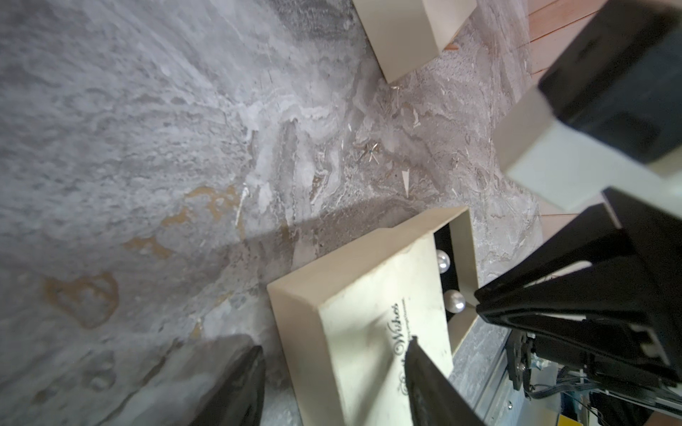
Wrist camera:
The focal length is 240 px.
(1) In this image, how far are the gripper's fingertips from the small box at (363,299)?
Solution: About 2.7 cm.
